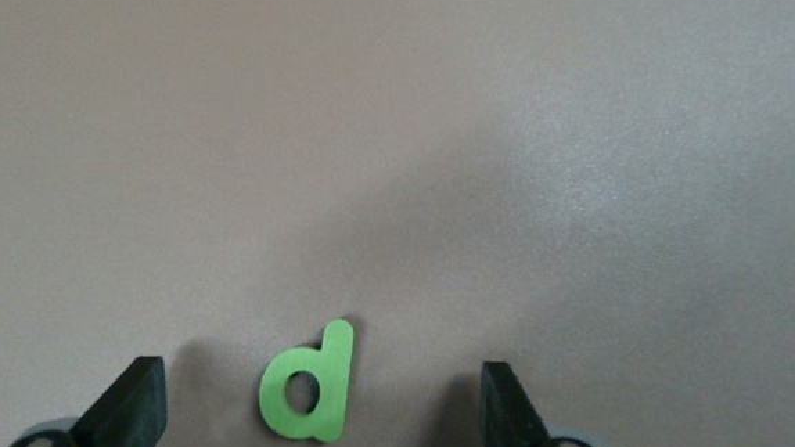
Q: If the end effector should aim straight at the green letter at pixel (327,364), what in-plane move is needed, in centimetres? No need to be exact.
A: right by 0 centimetres / up by 1 centimetre
